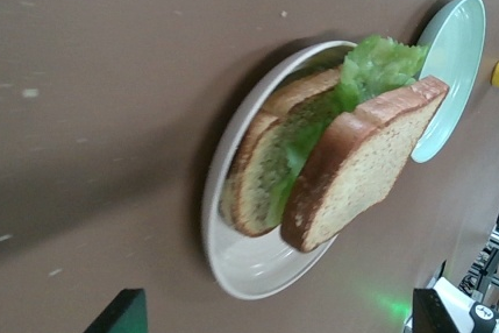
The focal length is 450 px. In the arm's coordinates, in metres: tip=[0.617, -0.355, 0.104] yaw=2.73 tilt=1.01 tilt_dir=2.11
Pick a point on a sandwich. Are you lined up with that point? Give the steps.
Sandwich: pixel (342, 158)
Going straight down, the gripper lands at: (108, 178)
Gap right in the picture ≈ 0.087 m
Gap up in the picture ≈ -0.007 m (as if seen from straight overhead; perspective puts the point's pixel above the landing spot)
Picture right, in the arm's axes = (cos(yaw), sin(yaw)) = (cos(2.73), sin(2.73)) = (-0.916, 0.400)
Picture up, in the arm's axes = (-sin(yaw), cos(yaw)) = (-0.400, -0.916)
Move = gap right × picture right + gap up × picture up = 0.087 × (-0.916, 0.400) + (-0.007) × (-0.400, -0.916) = (-0.077, 0.041) m
Target = tip + move = (0.617, -0.355) + (-0.077, 0.041) = (0.540, -0.314) m
Length of the move = √((-0.077)² + 0.041²) = 0.087 m
Lined up (within 0.02 m)? 0.087 ≥ 0.02, so no
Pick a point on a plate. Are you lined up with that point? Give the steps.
Plate: pixel (251, 264)
Going straight down, the gripper lands at: (108, 178)
Gap right in the picture ≈ 0.074 m
Gap up in the picture ≈ -0.131 m
Picture right, in the arm's axes = (cos(yaw), sin(yaw)) = (cos(2.73), sin(2.73)) = (-0.916, 0.400)
Picture up, in the arm's axes = (-sin(yaw), cos(yaw)) = (-0.400, -0.916)
Move = gap right × picture right + gap up × picture up = 0.074 × (-0.916, 0.400) + (-0.131) × (-0.400, -0.916) = (-0.015, 0.150) m
Target = tip + move = (0.617, -0.355) + (-0.015, 0.150) = (0.602, -0.205) m
Length of the move = √((-0.015)² + 0.150²) = 0.151 m
Lined up (within 0.02 m)? 0.151 ≥ 0.02, so no
